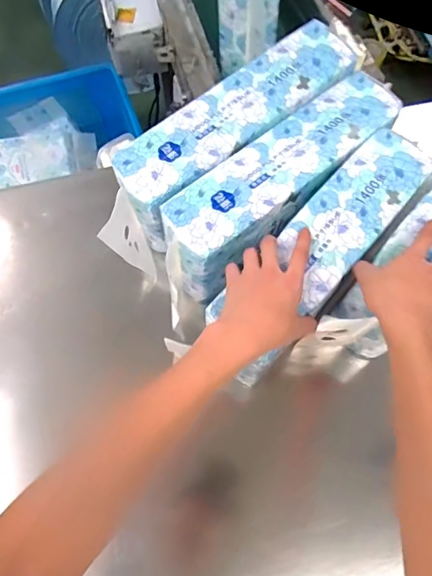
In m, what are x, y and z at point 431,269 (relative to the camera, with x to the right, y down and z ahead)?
(0.221, -0.019, 0.452)

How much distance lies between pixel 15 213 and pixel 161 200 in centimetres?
30.0

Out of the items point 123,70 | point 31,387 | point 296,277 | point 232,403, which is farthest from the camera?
point 123,70

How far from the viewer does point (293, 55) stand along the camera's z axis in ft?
1.881

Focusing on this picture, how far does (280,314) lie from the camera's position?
42.3 cm

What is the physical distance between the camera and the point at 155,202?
1.729 ft

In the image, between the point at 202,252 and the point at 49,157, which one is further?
the point at 49,157

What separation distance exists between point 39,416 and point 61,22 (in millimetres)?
1293

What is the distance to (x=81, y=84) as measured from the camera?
1.230m

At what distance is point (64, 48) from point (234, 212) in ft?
4.334

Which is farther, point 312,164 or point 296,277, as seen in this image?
point 312,164

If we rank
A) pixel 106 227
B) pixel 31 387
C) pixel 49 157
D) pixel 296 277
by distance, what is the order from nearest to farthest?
pixel 296 277, pixel 106 227, pixel 31 387, pixel 49 157

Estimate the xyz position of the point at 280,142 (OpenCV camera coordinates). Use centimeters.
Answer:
(8.1, -18.2, 55.3)

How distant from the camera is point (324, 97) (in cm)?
57.5

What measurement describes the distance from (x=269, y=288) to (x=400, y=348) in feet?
0.436

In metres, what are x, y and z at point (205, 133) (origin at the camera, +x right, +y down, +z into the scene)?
(-0.014, -0.193, 0.549)

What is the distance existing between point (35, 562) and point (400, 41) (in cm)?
186.2

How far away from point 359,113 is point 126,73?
0.598 meters

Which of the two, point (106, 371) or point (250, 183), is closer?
point (250, 183)

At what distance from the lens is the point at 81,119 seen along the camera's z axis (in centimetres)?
128.2

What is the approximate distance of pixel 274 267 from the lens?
1.520 feet

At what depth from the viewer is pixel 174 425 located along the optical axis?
0.359 m

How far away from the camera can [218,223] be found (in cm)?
51.3
